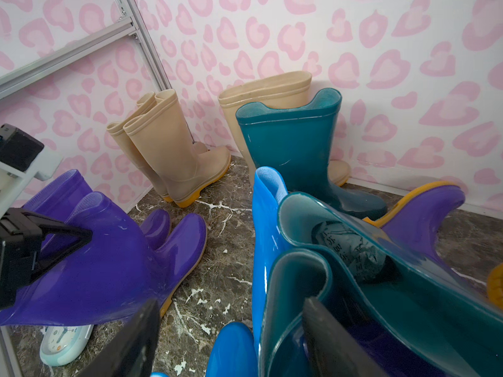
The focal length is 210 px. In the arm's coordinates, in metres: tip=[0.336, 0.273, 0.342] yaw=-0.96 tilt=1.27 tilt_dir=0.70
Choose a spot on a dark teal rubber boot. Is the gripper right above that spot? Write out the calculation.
Dark teal rubber boot: at (288, 310)
Going straight down, the gripper lands at: (257, 344)
Offset right in the image: about 0.024 m
Offset up in the image: about 0.015 m
Image right, in the arm's axes = (cos(yaw), sin(yaw)) = (cos(-0.96), sin(-0.96)) = (0.574, -0.819)
Image up, in the arm's axes = (-sin(yaw), cos(yaw)) = (0.819, 0.574)
Move = offset right * image right + offset up * image up = 0.024 * (0.574, -0.819) + 0.015 * (0.819, 0.574) = (0.026, -0.011) m
New position = tip + move = (0.336, 0.273) + (0.026, -0.011) = (0.362, 0.262) m
Distance to move = sqrt(0.026^2 + (-0.011)^2) = 0.028 m
Lined up (within 0.02 m)? 0.028 >= 0.02, so no
